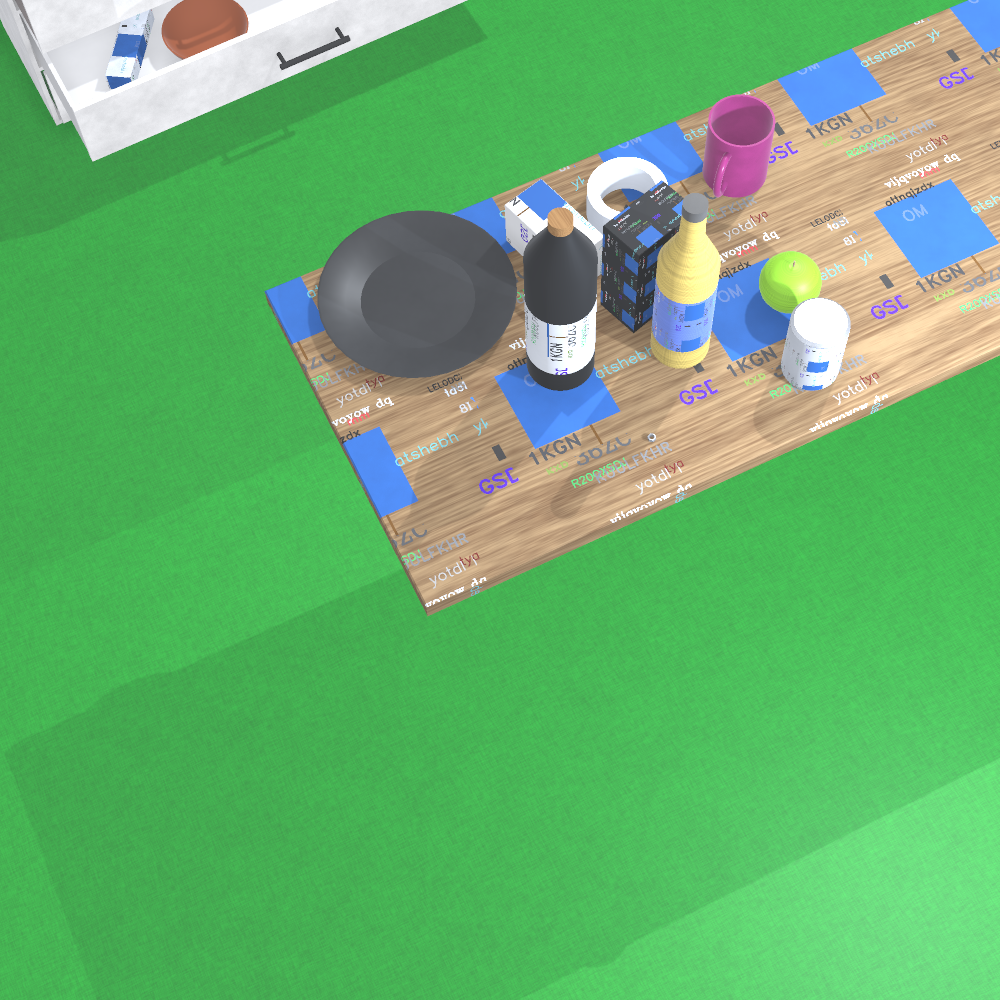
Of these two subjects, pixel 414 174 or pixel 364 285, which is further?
pixel 414 174

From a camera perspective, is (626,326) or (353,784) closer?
(626,326)

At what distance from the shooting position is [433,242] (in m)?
2.36

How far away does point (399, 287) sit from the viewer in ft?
7.66

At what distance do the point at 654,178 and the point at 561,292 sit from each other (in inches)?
14.54

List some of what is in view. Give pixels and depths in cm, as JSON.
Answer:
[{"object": "bottle", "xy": [560, 303], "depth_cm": 207.9}, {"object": "can", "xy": [815, 343], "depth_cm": 215.2}]

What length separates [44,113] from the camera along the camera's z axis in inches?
132.29

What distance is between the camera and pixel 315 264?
125.31 inches

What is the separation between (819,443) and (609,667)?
1.784 ft

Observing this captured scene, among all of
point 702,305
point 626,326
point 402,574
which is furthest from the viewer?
point 402,574

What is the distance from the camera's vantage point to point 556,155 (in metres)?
3.28

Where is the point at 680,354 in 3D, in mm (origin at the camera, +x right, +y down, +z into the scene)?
(229, -185, 2238)

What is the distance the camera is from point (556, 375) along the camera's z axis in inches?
87.63

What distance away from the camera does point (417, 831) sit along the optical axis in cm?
270.0

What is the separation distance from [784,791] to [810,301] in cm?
87.6

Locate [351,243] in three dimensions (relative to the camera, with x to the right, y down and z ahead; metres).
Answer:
(-0.198, -0.342, 2.351)

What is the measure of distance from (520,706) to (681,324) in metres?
0.84

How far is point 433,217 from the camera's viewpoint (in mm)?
2366
